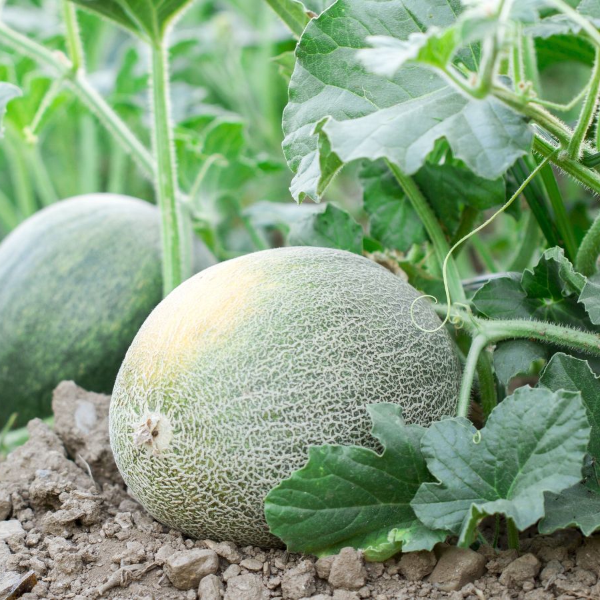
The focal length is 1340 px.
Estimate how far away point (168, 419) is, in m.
0.56
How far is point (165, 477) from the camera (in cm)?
56.1
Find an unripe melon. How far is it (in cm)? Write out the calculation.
Position in the image: (269, 381)
Edges: (119, 465), (419, 298)
Span in the image = sqrt((419 - 119)^2 + (465 - 298)^2) = 343 px
Physical span ≈ 14.3 cm
Depth = focal length * physical span / span in the image = 1340 * 14.3 / 343 = 55.9 cm
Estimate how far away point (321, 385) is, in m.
0.55
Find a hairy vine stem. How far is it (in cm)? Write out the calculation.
Position in the image: (167, 174)
Edges: (156, 40), (175, 287)
Span in the image = sqrt((175 - 156)^2 + (287 - 40)^2) = 248 px
Physical span ≈ 12.6 cm
Depth = focal length * physical span / span in the image = 1340 * 12.6 / 248 = 68.1 cm
